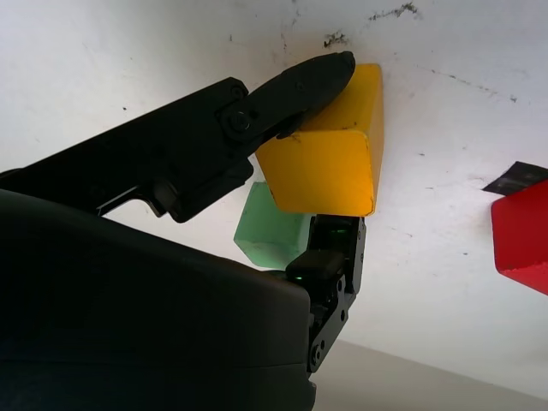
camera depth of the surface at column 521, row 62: 13 cm
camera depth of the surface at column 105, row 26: 17 cm
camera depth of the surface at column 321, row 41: 14 cm
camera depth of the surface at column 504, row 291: 31 cm
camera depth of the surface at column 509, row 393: 73 cm
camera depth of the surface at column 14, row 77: 22 cm
